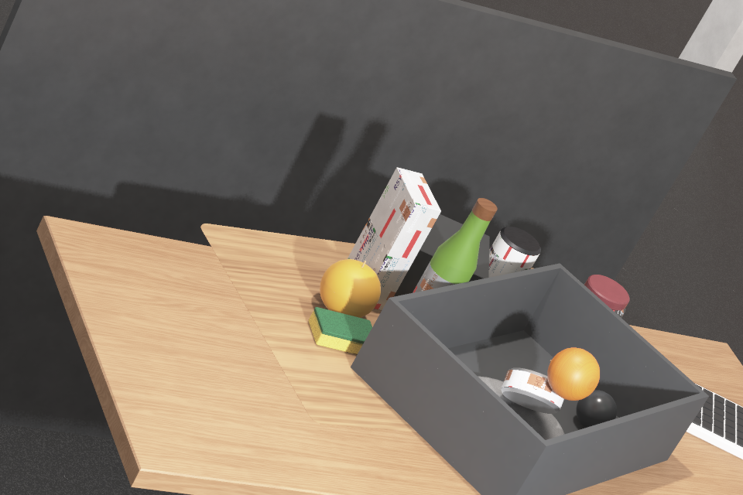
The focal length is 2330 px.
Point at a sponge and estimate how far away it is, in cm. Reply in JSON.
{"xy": [339, 330], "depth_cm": 311.9}
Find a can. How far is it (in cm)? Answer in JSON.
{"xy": [531, 390], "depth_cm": 312.0}
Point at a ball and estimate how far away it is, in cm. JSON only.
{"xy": [596, 408], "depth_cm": 321.4}
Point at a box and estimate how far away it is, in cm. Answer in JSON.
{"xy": [396, 230], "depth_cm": 320.2}
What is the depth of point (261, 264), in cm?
322.5
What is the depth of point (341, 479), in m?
2.877
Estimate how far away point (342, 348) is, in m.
3.125
